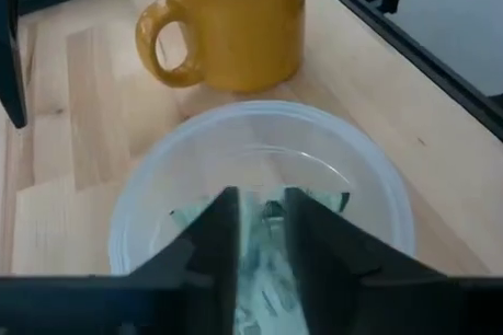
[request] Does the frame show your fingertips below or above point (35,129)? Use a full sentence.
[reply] In the frame, the fingertips are below point (35,129).
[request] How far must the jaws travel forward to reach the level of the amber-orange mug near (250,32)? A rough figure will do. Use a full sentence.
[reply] To be level with the amber-orange mug, the gripper must still advance 16 cm.
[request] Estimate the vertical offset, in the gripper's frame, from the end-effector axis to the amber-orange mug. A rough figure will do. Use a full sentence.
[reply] In the wrist camera image, the vertical offset of the amber-orange mug from the gripper's pointing line is 4 cm up.
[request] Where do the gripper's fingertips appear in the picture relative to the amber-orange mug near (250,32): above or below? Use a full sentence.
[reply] In the picture, the gripper's fingertips are below the amber-orange mug near (250,32).
